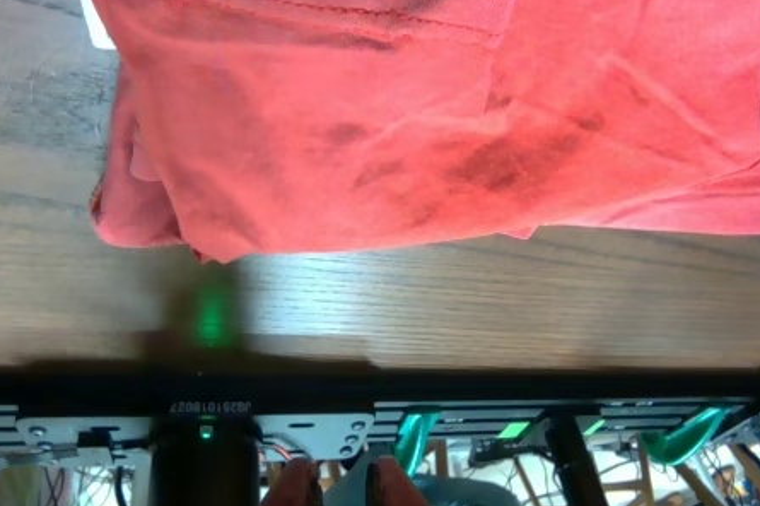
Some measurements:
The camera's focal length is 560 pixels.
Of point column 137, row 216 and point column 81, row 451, point column 137, row 216 is lower.
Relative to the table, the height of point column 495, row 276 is 0 centimetres.
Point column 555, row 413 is 2 centimetres above the table.
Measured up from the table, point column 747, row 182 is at 2 centimetres.
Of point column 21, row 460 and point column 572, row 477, point column 21, row 460 is lower.
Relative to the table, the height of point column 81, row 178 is 0 centimetres.
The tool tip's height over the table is 14 centimetres.
